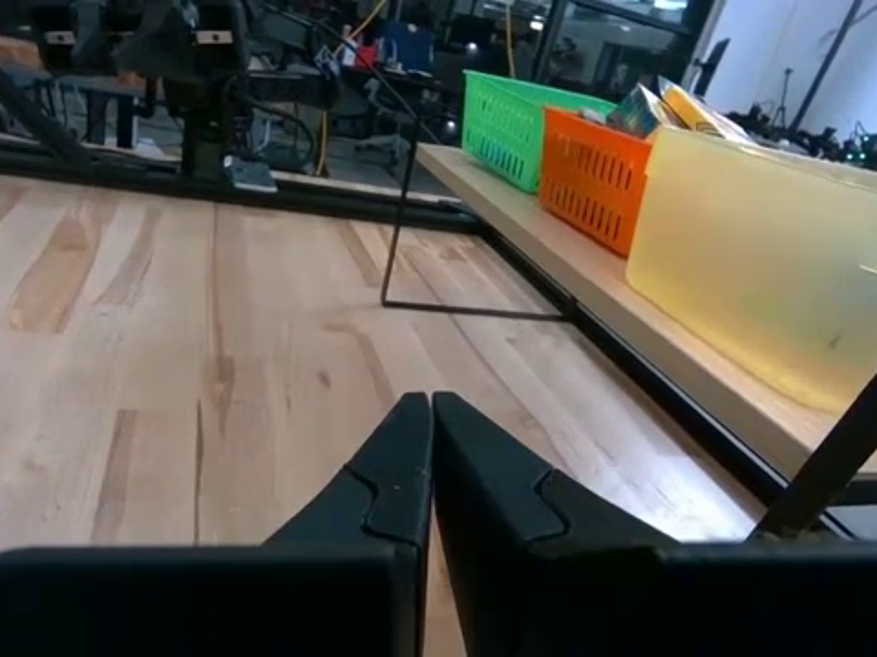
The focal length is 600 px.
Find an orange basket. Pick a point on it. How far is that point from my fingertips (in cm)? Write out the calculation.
Where the fingertips would meet: pixel (444, 430), depth: about 10.9 cm
Orange basket: pixel (594, 157), depth: about 31.5 cm
Forward = object depth - fingertip depth = 31.5 - 10.9 = 20.6 cm
Right of the fingertips: about 10.0 cm
Down from the fingertips: about -11.0 cm
Straight-line distance = sqrt(forward^2 + right^2 + down^2) = sqrt(20.6^2 + 10.0^2 + (-11.0)^2) = 25.4 cm
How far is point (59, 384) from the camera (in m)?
0.35
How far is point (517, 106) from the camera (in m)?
0.39
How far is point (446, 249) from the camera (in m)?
0.73
